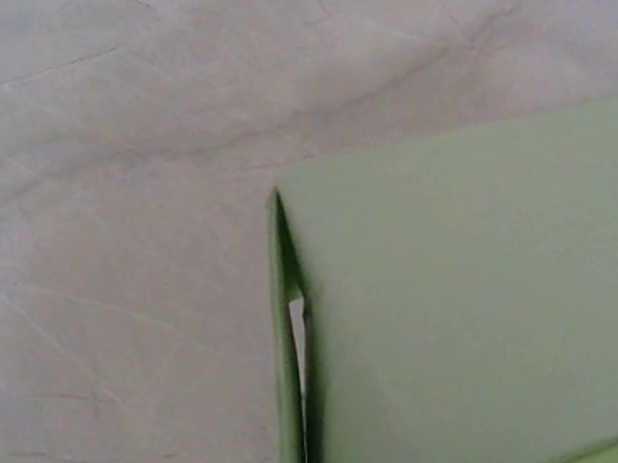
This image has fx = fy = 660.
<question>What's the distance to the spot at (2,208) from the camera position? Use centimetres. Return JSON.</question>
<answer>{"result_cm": 21.6}</answer>
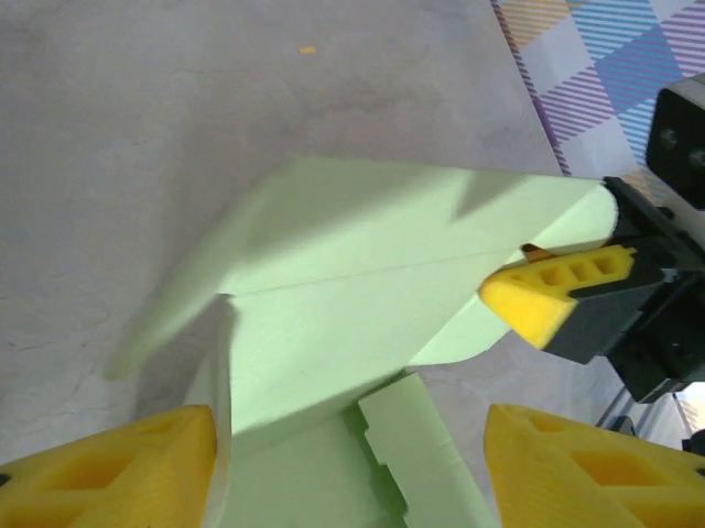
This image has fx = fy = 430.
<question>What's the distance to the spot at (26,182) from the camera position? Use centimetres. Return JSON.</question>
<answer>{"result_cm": 19.3}</answer>
